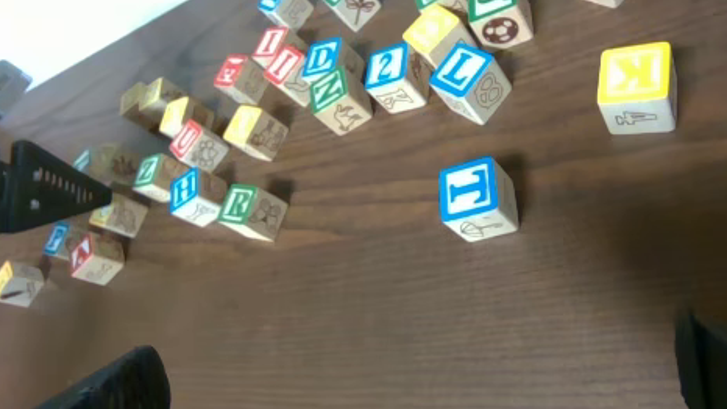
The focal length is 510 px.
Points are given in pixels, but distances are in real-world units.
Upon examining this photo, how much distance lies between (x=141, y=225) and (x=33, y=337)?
0.513 feet

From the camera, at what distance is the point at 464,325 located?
0.830 feet

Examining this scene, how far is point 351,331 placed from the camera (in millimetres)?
292

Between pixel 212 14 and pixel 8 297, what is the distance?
35.1 centimetres

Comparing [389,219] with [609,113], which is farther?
[389,219]

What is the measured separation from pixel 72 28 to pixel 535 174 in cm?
68.7

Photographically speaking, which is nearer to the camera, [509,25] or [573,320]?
[573,320]

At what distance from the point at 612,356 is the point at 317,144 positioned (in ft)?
0.801

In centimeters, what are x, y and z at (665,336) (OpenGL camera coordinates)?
(12.4, -5.4, -19.8)

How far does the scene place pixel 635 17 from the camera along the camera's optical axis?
0.261 m

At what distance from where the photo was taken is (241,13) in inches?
20.90

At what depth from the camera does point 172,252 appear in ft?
1.402

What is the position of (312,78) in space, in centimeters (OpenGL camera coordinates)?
(-3.5, 8.9, -36.3)

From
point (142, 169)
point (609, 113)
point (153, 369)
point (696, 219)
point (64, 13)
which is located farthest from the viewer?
point (64, 13)

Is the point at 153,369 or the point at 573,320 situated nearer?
the point at 153,369

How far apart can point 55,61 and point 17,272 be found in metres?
0.394

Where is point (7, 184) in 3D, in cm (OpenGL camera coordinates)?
(-24.8, 1.4, -37.5)

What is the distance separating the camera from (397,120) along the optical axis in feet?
1.107

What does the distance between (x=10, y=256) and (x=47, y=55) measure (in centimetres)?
31.6

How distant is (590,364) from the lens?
0.211 m

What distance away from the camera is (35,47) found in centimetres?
75.2

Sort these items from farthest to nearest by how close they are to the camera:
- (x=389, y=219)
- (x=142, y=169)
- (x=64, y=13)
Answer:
(x=64, y=13)
(x=142, y=169)
(x=389, y=219)

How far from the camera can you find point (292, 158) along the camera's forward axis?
15.16 inches
